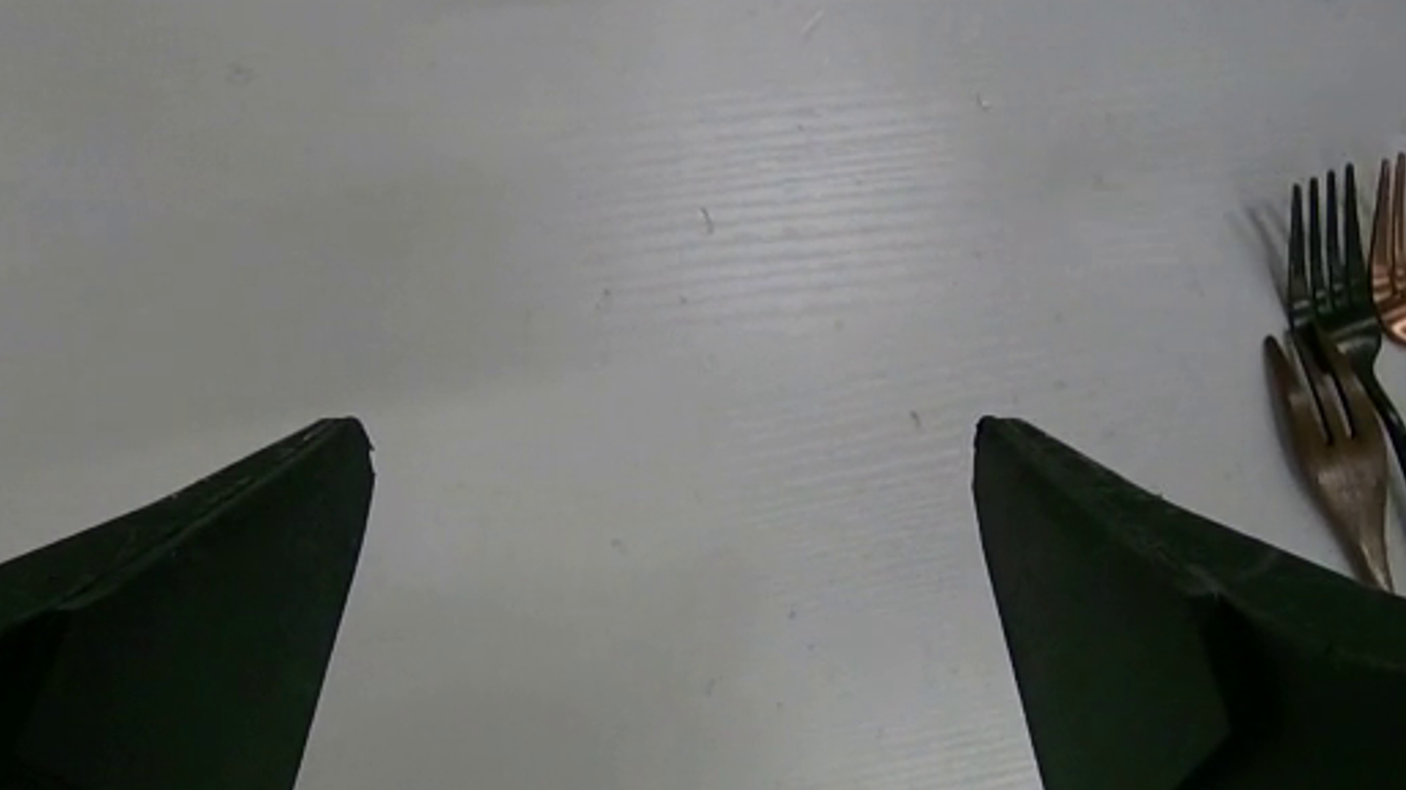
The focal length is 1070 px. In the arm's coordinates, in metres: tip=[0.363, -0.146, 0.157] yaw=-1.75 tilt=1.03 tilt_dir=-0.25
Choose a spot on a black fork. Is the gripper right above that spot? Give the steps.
Black fork: pixel (1328, 252)
Spot straight below the gripper: (625, 456)
Error right in the picture ≈ 0.207 m
Error up in the picture ≈ 0.058 m
Picture right, in the arm's axes = (cos(yaw), sin(yaw)) = (cos(-1.75), sin(-1.75)) = (-0.178, -0.984)
Picture up, in the arm's axes = (-sin(yaw), cos(yaw)) = (0.984, -0.178)
Move = error right × picture right + error up × picture up = 0.207 × (-0.178, -0.984) + 0.058 × (0.984, -0.178) = (0.020, -0.214) m
Target = tip + move = (0.363, -0.146) + (0.020, -0.214) = (0.383, -0.360) m
Distance to move = √(0.020² + (-0.214)²) = 0.215 m
Lined up (within 0.02 m)? 0.215 ≥ 0.02, so no
